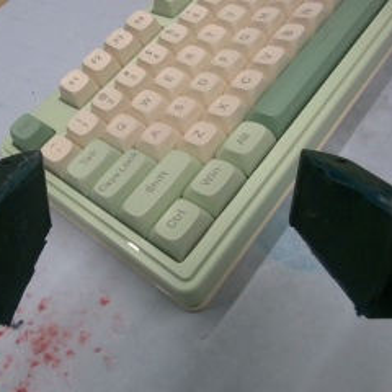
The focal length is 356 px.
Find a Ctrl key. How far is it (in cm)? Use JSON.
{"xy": [178, 227], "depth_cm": 13.8}
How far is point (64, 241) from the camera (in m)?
0.188
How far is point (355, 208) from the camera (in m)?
0.082
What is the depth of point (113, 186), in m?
0.157
